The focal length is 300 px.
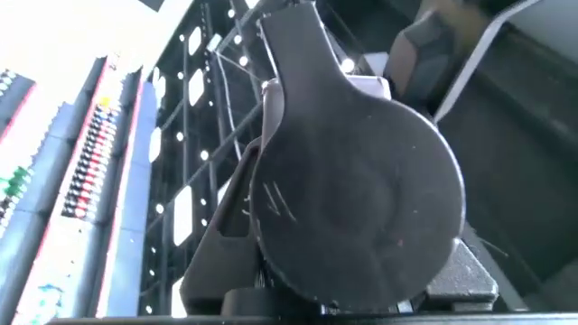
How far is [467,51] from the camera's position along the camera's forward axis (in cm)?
16.6
